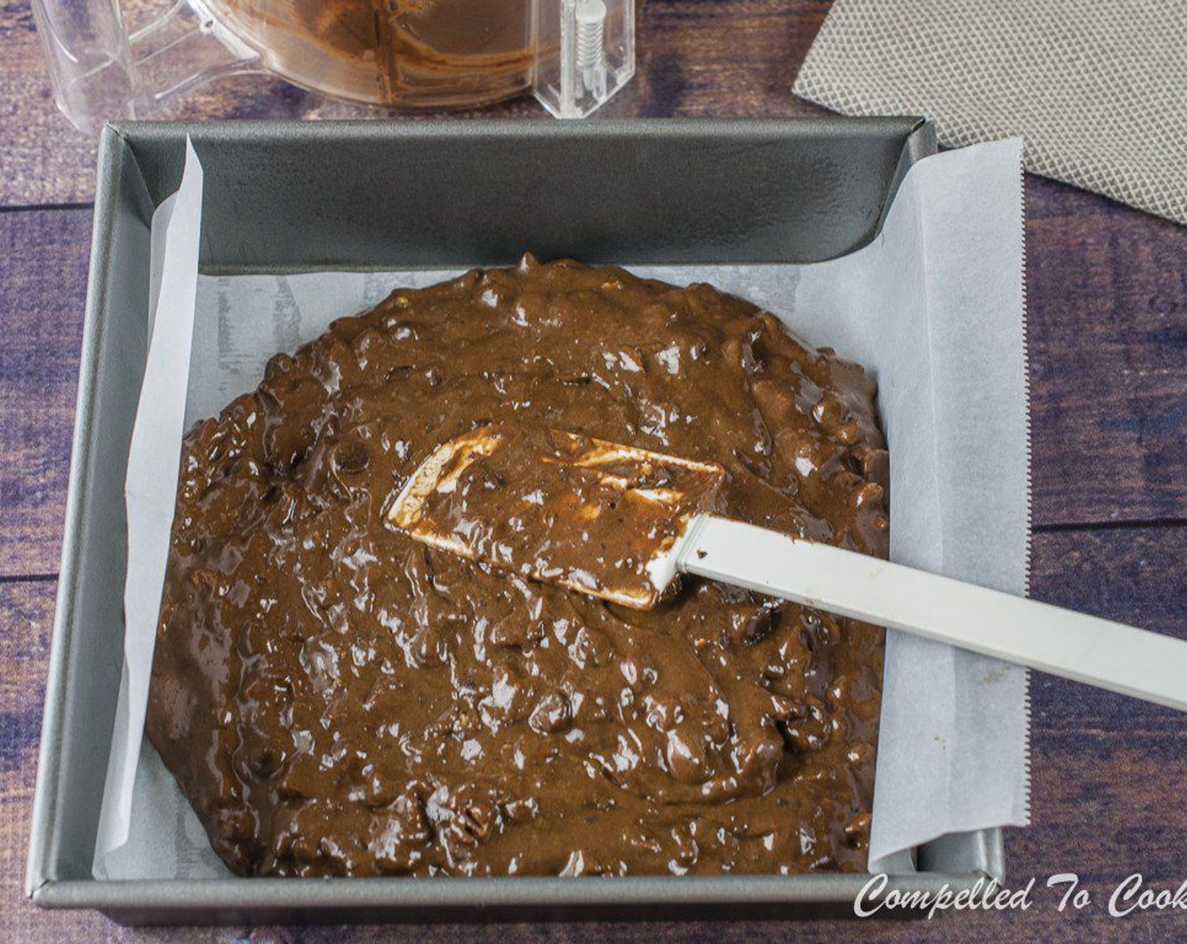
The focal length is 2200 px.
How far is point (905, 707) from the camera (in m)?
0.50
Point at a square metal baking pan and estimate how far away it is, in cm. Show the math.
Location: (419, 224)
Endpoints: (84, 901), (611, 125)
Apparent size = sqrt((611 - 84)^2 + (901 - 125)^2) = 938 px
True size: about 23.1 cm
Depth = focal length * true size / apparent size = 2200 * 23.1 / 938 = 54.2 cm
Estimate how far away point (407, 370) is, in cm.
54.0
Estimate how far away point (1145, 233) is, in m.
0.59
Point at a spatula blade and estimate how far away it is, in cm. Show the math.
Location: (558, 508)
Endpoints: (401, 490), (706, 511)
Apparent size = sqrt((706 - 401)^2 + (511 - 490)^2) = 306 px
True size: about 7.1 cm
Depth = focal length * true size / apparent size = 2200 * 7.1 / 306 = 51.0 cm
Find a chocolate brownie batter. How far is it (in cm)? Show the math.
Location: (497, 662)
Endpoints: (159, 638), (883, 555)
Apparent size = sqrt((883 - 159)^2 + (638 - 555)^2) = 729 px
True size: about 16.8 cm
Depth = focal length * true size / apparent size = 2200 * 16.8 / 729 = 50.7 cm
